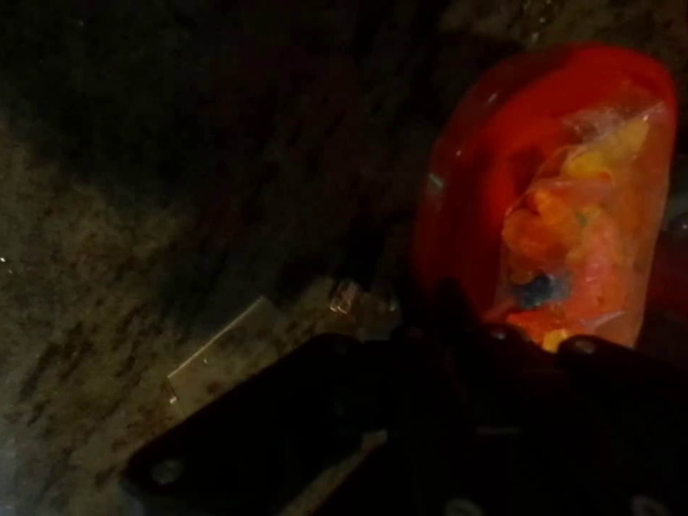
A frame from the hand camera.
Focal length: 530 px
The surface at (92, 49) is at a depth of 21.2 centimetres.
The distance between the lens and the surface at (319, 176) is 29.4 centimetres.
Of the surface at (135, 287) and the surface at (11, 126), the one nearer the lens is the surface at (11, 126).
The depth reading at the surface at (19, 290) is 22.8 centimetres.
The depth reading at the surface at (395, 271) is 35.4 centimetres.
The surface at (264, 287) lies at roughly 30.0 centimetres from the camera.
